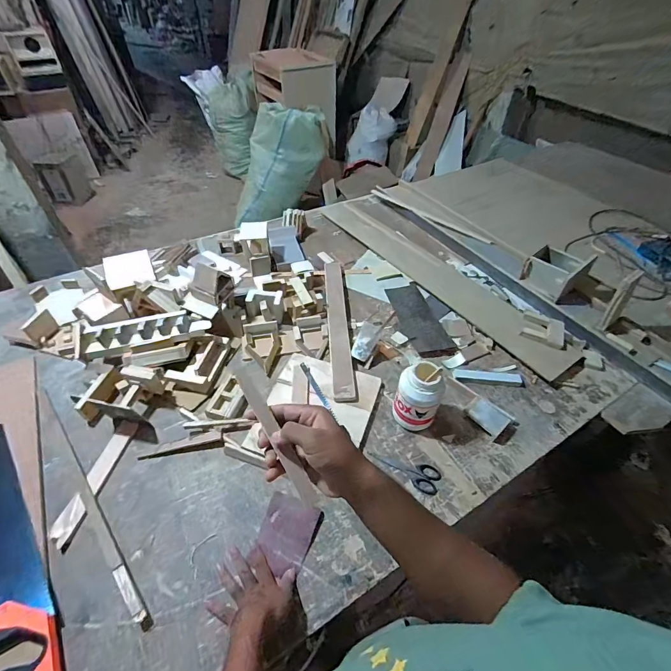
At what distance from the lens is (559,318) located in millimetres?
1069

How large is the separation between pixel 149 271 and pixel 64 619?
77.0 cm

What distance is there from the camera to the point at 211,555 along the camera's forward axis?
0.656 metres

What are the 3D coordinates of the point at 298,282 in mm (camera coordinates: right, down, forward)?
(-111, -158, 1085)

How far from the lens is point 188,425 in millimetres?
819

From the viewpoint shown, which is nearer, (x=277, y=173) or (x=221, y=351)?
(x=221, y=351)

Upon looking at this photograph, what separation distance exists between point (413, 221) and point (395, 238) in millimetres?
155

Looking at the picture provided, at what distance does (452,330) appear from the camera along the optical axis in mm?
1051

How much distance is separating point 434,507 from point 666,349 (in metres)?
0.806

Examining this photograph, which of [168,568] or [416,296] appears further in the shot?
[416,296]

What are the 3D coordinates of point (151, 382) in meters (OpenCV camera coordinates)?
(-0.412, 0.104, 0.819)

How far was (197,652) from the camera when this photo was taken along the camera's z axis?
1.869ft

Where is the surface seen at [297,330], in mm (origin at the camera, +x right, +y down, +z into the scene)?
(-104, -16, 1001)

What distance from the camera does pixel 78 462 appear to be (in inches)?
30.03

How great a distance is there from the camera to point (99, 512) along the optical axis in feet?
2.292

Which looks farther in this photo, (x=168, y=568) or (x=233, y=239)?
(x=233, y=239)

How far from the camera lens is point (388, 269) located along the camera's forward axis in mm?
1221

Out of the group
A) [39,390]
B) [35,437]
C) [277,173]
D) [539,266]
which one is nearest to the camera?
[35,437]

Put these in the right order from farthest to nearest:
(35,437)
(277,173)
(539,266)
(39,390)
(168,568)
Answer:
(277,173) → (539,266) → (39,390) → (35,437) → (168,568)

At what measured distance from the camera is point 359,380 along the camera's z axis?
89.4 centimetres

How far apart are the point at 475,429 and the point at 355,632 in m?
0.898

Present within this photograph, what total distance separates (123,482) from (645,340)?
1335 millimetres

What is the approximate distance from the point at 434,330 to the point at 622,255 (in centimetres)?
84.5
